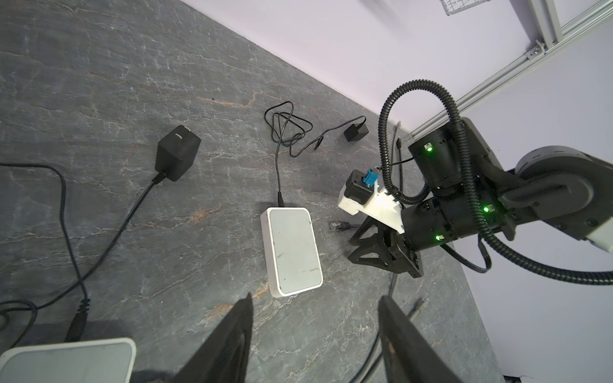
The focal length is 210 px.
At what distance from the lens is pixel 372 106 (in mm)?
682

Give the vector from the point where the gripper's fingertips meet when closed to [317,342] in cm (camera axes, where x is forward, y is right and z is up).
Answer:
(18.1, 0.9, -13.3)

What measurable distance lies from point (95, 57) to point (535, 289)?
966 millimetres

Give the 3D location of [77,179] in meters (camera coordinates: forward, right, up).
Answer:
(0.201, -0.218, 0.008)

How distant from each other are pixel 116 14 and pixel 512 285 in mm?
985

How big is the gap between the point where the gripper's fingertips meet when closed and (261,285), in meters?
0.19

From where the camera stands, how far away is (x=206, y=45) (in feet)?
1.20

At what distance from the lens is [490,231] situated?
22.0 centimetres

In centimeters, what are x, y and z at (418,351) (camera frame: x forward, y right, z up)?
(6.5, 3.2, -4.6)

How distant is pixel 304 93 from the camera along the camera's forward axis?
1.591 ft

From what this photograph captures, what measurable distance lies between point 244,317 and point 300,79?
504mm

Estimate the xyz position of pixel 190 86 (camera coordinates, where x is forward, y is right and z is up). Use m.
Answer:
(0.314, -0.175, 0.139)

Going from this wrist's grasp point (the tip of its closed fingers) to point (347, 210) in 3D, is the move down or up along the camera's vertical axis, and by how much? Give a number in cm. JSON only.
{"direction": "up", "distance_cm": 2.4}

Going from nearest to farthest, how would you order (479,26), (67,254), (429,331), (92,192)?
(67,254) < (92,192) < (429,331) < (479,26)

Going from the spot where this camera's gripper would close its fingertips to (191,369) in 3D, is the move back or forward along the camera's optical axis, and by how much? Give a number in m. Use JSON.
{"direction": "back", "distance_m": 0.036}

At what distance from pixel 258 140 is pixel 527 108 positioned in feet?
2.50

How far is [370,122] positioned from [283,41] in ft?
1.00

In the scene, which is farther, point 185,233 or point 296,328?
point 296,328

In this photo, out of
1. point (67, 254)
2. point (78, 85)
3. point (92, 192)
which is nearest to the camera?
point (67, 254)

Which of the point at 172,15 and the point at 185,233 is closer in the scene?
the point at 185,233

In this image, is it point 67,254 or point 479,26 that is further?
point 479,26

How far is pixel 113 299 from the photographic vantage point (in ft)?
0.60

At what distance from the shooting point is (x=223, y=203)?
27.4 cm

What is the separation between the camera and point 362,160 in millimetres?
518

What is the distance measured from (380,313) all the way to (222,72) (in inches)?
15.69

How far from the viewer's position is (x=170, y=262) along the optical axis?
21.8 centimetres

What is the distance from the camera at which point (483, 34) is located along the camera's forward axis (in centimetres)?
54.8
